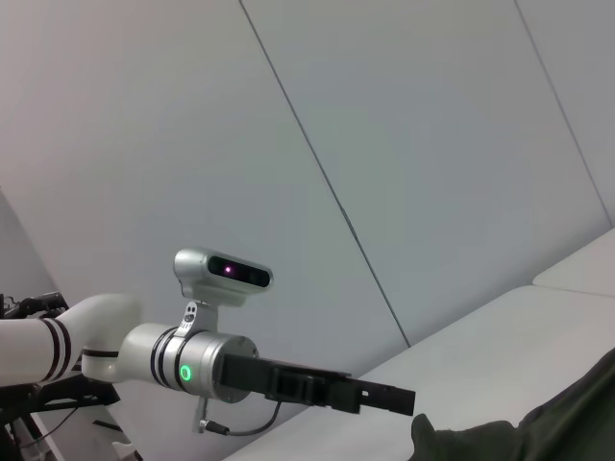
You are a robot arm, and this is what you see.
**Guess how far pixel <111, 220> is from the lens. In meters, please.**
0.799 m.

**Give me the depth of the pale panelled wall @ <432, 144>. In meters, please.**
0.889 m.

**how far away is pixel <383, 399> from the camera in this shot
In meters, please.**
0.473 m.

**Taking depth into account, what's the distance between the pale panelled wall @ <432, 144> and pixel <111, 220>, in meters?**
0.480 m.

